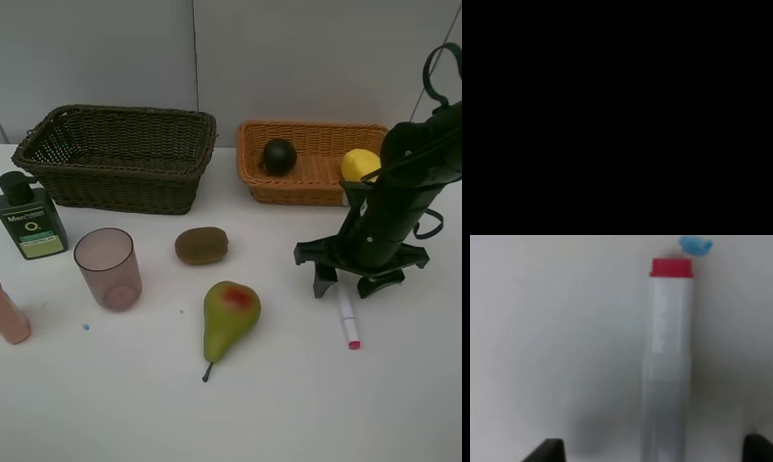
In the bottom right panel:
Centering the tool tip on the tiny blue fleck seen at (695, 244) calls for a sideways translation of 1.3 centimetres to the right.
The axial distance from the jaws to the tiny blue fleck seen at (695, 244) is 2.2 centimetres.
